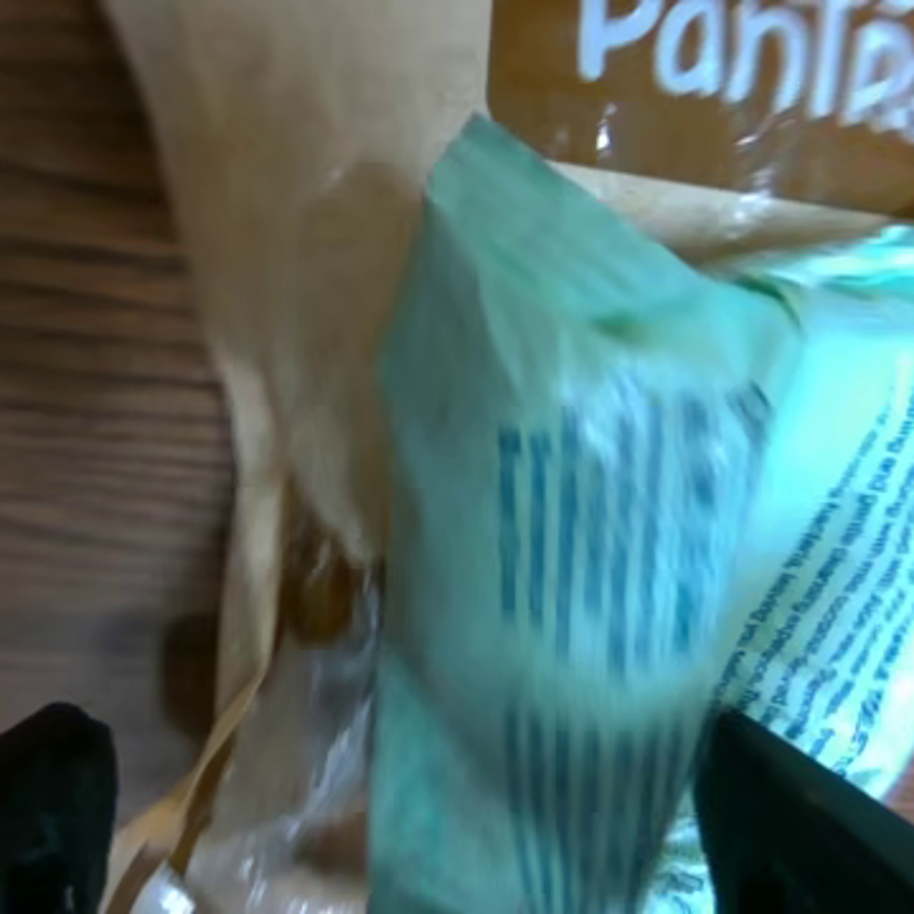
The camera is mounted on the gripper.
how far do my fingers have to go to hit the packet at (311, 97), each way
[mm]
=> left 10, then up 67, then forward 47
